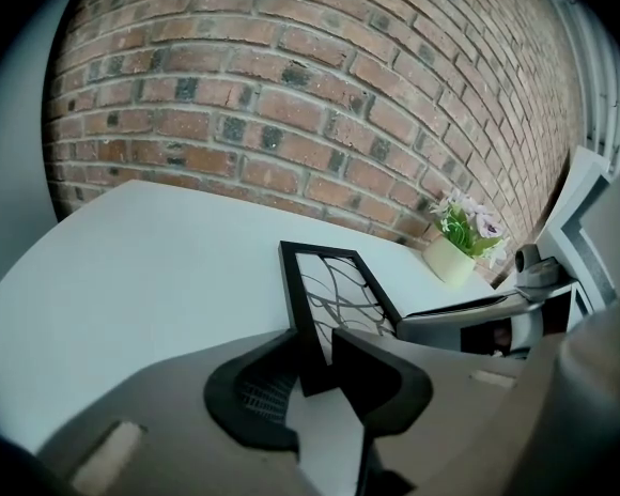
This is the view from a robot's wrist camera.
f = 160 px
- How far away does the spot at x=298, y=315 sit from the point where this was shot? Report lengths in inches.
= 4.9
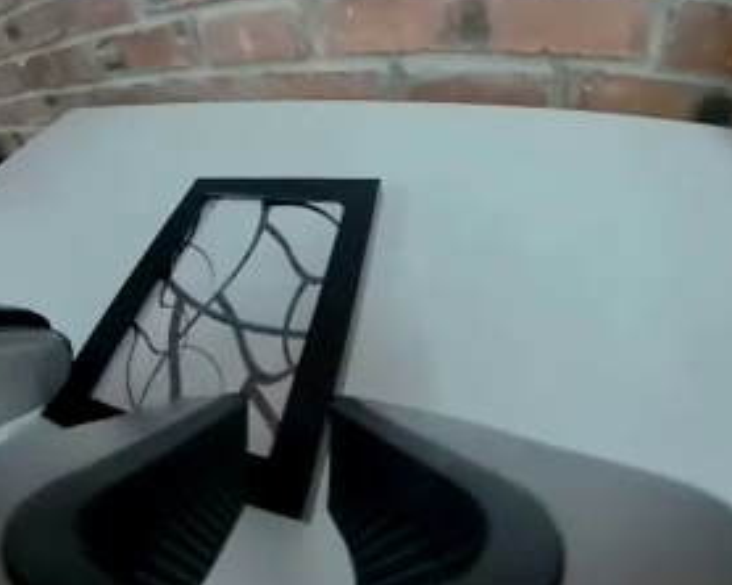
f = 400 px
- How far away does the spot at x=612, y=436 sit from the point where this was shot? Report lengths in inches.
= 5.1
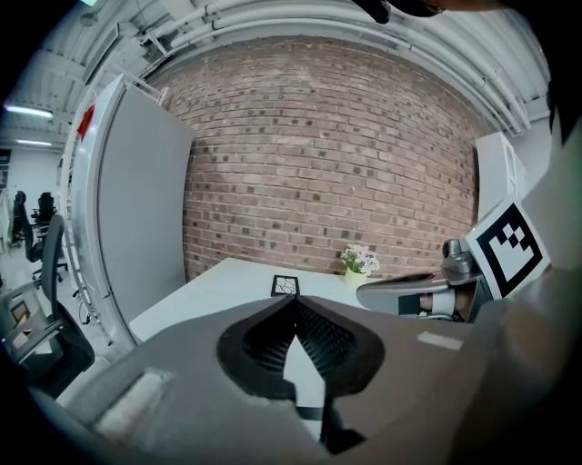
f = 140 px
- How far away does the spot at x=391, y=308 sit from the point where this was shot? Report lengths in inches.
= 4.6
